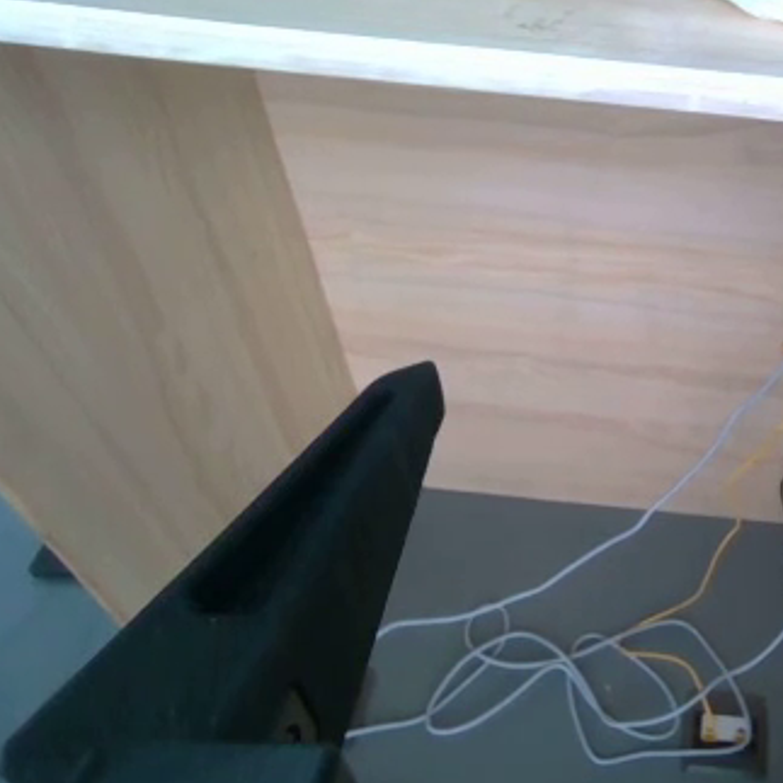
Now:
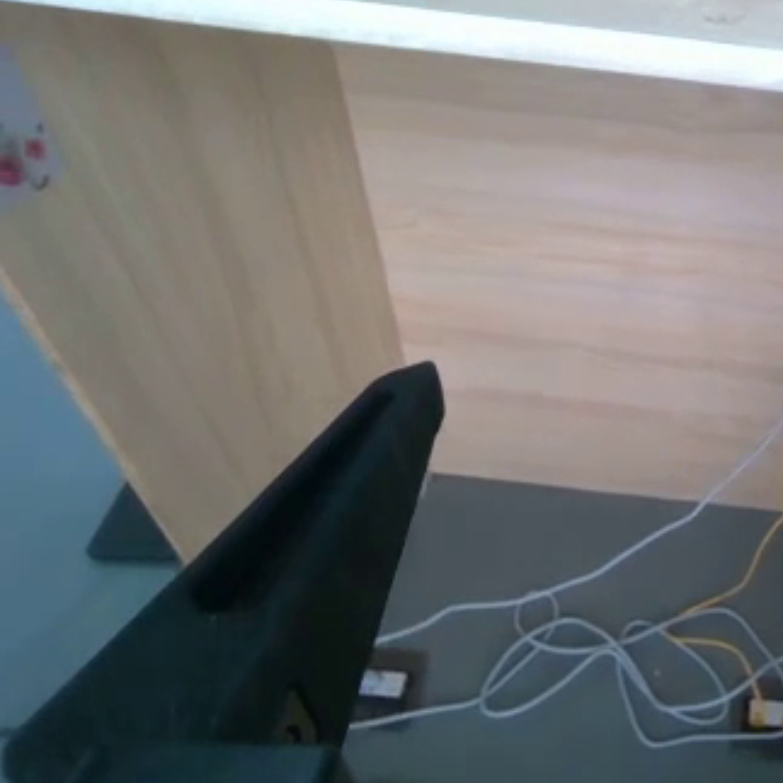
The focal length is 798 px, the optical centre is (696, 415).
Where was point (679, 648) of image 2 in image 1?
[632, 662]
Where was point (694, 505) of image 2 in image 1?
[643, 513]
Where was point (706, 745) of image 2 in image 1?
[656, 761]
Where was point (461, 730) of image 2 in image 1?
[406, 749]
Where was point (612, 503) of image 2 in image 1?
[567, 512]
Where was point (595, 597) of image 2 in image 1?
[546, 610]
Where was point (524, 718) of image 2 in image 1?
[471, 736]
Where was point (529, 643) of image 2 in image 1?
[478, 658]
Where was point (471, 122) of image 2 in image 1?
[395, 129]
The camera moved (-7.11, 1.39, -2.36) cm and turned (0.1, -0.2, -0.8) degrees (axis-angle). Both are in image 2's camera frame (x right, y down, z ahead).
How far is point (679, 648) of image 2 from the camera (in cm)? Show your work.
Match in image 1: (632, 662)
Lens distortion: small
With the camera's turn undone = (632, 662) rotated by (-0.1, 0.2, 0.8) degrees = (631, 663)
Disparity in x = 631 - 679 = -48 px
Pixels from centre = 631 - 696 = -65 px
Depth = (focal length × move right - pixels from centre × move ahead) / disparity = (798 × (-7.11) - (-65) × (-2.36)) / (-48) = (-5673.78 - 153.4) / (-48) = -5827.18 / (-48) = 121.4 cm
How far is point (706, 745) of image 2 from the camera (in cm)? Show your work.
Match in image 1: (656, 761)
Lens distortion: small
With the camera's turn undone = (656, 761) rotated by (-0.1, 0.2, 0.8) degrees = (654, 762)
Disparity in x = 654 - 706 = -52 px
Pixels from centre = 654 - 696 = -42 px
Depth = (focal length × move right - pixels from centre × move ahead) / disparity = (798 × (-7.11) - (-42) × (-2.36)) / (-52) = (-5673.78 - 99.12) / (-52) = -5772.9 / (-52) = 111.0 cm
